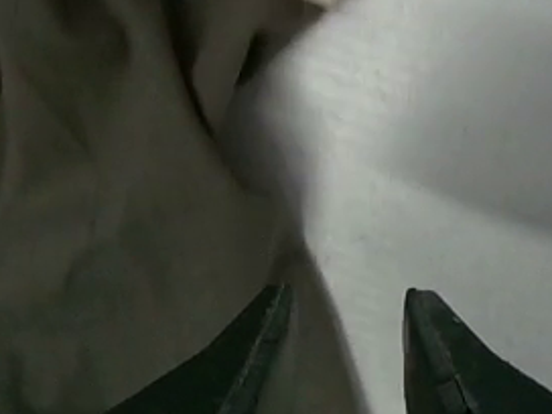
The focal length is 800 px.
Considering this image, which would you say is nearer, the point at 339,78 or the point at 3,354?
the point at 339,78

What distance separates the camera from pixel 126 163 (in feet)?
0.67

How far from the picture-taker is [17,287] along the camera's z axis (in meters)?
0.23

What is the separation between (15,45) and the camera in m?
0.20

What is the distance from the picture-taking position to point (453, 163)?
0.587 feet

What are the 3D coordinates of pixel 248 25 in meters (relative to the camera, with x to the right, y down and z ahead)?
(-0.006, -0.041, 0.183)

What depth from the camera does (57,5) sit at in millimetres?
198

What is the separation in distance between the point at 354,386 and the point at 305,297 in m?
0.03

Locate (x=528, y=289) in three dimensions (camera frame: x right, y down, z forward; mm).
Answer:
(60, 20, 186)

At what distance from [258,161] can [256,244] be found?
21 mm

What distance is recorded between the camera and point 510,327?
19.2 centimetres

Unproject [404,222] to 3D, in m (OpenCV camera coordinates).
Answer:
(0.031, 0.004, 0.190)

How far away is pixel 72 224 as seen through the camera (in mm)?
216

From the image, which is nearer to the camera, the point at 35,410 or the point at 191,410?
the point at 191,410

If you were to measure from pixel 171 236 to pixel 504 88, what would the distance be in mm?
91

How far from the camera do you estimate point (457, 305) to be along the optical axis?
7.68 inches

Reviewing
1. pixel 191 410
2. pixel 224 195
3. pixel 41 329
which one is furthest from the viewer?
pixel 41 329

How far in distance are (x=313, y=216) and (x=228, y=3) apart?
5.6 centimetres

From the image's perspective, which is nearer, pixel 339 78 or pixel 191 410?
pixel 191 410

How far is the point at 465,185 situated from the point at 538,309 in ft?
0.12

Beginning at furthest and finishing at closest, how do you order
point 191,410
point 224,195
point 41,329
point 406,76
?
point 41,329
point 224,195
point 406,76
point 191,410

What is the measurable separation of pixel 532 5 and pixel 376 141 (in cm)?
4.7

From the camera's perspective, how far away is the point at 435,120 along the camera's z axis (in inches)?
6.95
